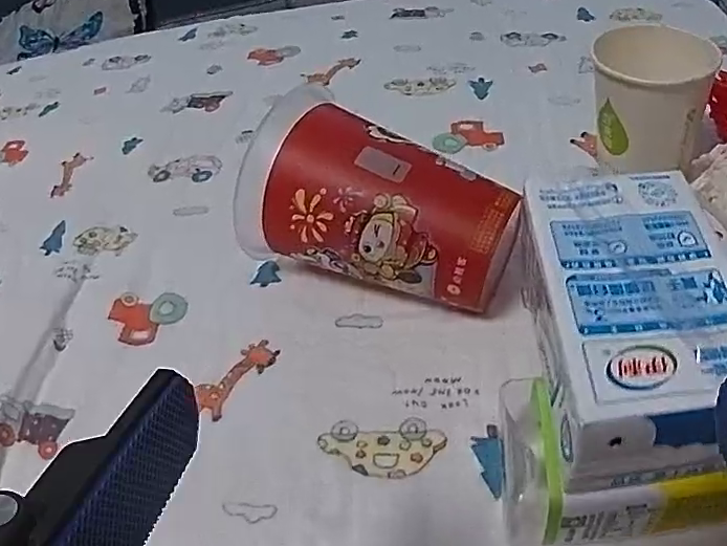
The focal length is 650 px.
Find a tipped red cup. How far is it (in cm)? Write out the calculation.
Pixel: (378, 215)
Endpoints: (355, 280), (399, 135)
Size in the image = sqrt((399 - 355)**2 + (280 - 135)**2) = 152 px
Real size ~ 6.8 cm
Distance = focal length * real size / size in the image = 650 * 6.8 / 152 = 29.1 cm
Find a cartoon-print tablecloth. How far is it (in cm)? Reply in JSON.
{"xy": [32, 277], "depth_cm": 32.9}
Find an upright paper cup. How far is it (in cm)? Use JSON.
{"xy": [651, 101], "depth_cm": 30.6}
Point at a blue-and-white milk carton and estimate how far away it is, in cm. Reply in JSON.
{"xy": [636, 320], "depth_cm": 18.2}
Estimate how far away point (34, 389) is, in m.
0.26
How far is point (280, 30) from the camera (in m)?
0.57
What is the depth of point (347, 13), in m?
0.59
